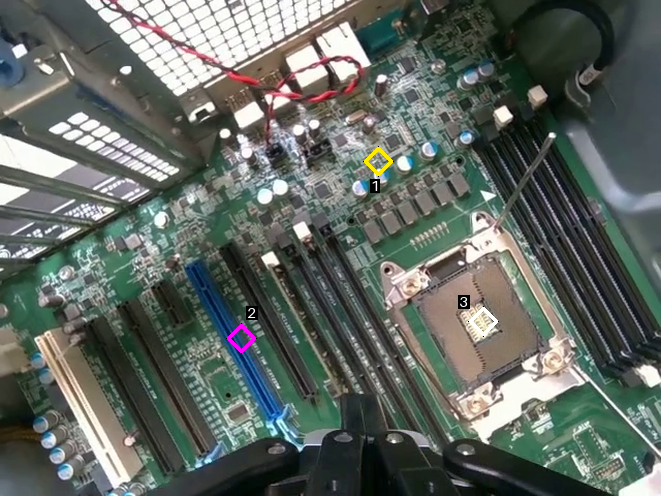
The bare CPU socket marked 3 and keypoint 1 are 102 mm apart.
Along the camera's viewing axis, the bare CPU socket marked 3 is 216 mm out.
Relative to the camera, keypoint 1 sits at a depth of 219 mm.
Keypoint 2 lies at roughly 214 mm from the camera.
